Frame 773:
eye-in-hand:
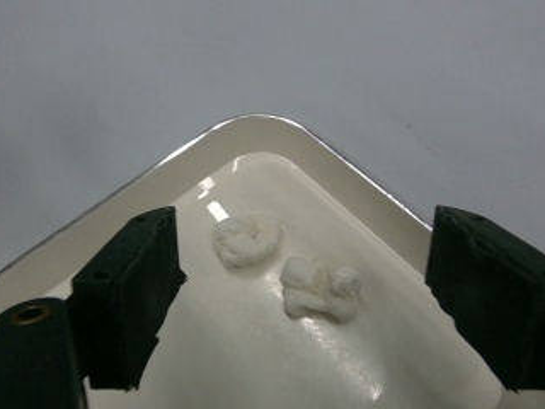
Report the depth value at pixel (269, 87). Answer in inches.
7.7 in.

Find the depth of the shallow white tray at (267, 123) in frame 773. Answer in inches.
6.3 in.

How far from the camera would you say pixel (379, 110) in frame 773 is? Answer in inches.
7.1 in.

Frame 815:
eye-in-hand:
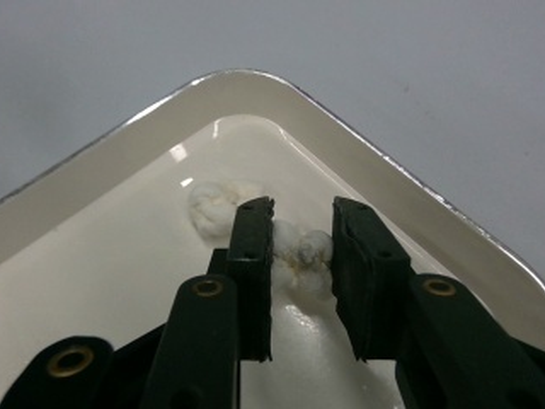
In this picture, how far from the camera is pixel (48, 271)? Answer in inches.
4.9 in.

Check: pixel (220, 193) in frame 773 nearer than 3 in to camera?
No.

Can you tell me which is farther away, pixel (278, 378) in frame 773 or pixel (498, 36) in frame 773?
Pixel (498, 36) in frame 773.

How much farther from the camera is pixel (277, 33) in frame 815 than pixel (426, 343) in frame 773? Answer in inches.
2.3 in.

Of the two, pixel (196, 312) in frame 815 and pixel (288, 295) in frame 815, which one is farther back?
Pixel (288, 295) in frame 815.

